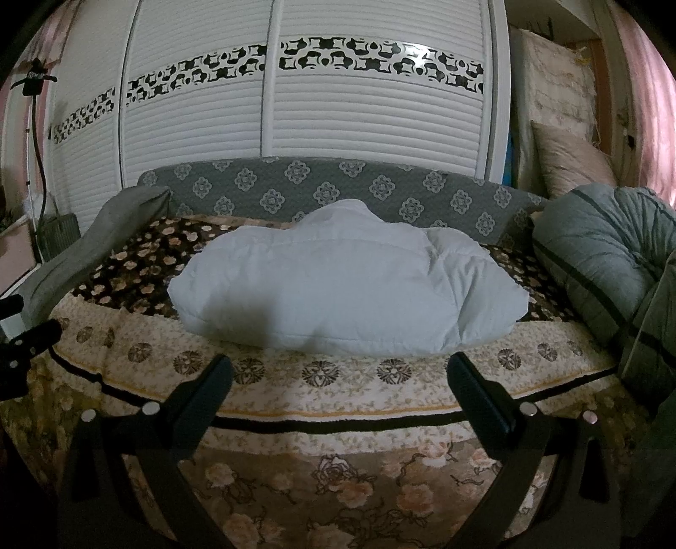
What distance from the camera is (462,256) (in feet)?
1.286

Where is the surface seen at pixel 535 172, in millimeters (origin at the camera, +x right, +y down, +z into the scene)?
(1108, -578, 1042)

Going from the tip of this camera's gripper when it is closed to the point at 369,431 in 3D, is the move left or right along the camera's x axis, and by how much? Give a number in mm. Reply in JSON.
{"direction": "right", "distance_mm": 36}

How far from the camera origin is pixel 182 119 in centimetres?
90.5

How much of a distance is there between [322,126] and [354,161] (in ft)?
0.990

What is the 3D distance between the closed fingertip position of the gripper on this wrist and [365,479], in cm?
19.8

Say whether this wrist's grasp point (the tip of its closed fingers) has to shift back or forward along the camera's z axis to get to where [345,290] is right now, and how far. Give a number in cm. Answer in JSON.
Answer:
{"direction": "forward", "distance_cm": 19.7}

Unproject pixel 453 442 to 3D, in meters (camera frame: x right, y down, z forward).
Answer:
(0.138, 0.198, 0.239)

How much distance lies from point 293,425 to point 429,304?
23.5 cm

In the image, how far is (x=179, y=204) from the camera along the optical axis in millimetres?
813

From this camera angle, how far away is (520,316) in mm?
313

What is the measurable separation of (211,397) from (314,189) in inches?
31.51

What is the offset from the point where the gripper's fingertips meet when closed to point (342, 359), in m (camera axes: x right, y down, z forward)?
(0.006, 0.085, 0.236)

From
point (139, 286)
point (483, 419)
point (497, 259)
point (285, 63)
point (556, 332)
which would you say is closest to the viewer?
point (483, 419)

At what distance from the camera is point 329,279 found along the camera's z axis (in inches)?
13.11

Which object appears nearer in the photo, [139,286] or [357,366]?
[357,366]

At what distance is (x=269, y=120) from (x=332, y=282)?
3.063ft

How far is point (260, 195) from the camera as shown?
81.3 cm

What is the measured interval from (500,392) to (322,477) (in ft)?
0.763

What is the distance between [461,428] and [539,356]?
0.236 m

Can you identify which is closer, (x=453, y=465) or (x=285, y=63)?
(x=453, y=465)

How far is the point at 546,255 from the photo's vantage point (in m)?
0.577

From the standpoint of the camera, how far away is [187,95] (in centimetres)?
85.1

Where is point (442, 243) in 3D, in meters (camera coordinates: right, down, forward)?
(0.182, -0.058, 0.420)

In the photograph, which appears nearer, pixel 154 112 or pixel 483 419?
pixel 483 419

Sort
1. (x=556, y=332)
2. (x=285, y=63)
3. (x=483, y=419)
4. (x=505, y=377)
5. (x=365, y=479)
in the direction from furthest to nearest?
(x=285, y=63) > (x=556, y=332) > (x=505, y=377) > (x=365, y=479) > (x=483, y=419)

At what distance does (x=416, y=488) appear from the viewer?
194 mm
